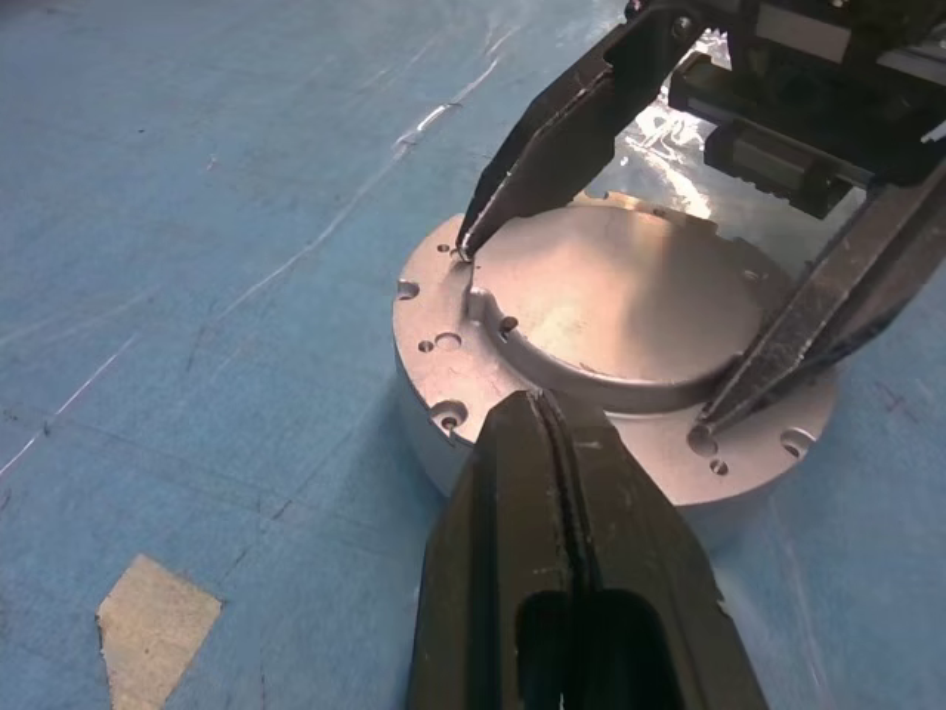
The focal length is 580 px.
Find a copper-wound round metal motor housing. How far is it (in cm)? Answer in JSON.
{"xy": [615, 302], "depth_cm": 11.7}
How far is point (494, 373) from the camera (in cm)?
11.2
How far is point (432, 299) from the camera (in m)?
0.12
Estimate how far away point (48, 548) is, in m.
0.12
